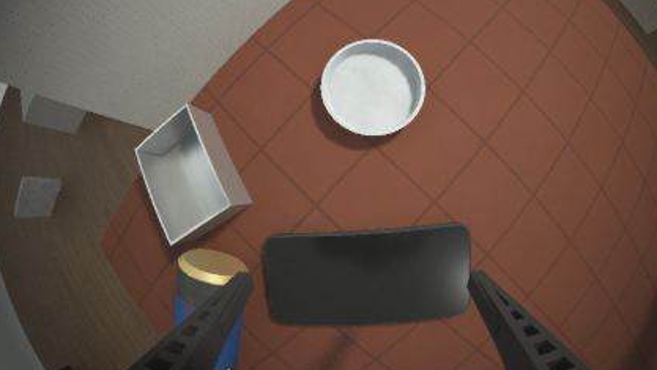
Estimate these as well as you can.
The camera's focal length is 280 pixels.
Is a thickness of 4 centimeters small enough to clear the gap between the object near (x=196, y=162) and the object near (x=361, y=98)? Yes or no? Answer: yes
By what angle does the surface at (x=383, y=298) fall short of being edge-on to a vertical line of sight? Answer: roughly 90°
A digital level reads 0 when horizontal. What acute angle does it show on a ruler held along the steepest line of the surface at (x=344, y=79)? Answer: roughly 0°
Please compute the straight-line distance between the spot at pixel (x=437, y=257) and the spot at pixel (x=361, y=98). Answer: roughly 12 centimeters
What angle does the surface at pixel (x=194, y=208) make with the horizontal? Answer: roughly 1°
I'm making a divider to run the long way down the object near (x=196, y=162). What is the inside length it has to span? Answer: roughly 8 centimeters
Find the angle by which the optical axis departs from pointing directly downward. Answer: roughly 9°
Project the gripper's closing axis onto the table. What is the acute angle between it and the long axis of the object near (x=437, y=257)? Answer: roughly 3°
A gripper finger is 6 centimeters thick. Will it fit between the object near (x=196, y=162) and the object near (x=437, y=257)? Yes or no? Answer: no
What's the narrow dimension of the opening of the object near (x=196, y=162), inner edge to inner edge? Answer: roughly 6 centimeters
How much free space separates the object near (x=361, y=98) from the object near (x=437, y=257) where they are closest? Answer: roughly 6 centimeters
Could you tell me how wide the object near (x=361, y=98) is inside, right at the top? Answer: roughly 7 centimeters
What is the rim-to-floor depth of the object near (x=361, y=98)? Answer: roughly 1 centimeter
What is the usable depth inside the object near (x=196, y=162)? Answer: roughly 3 centimeters
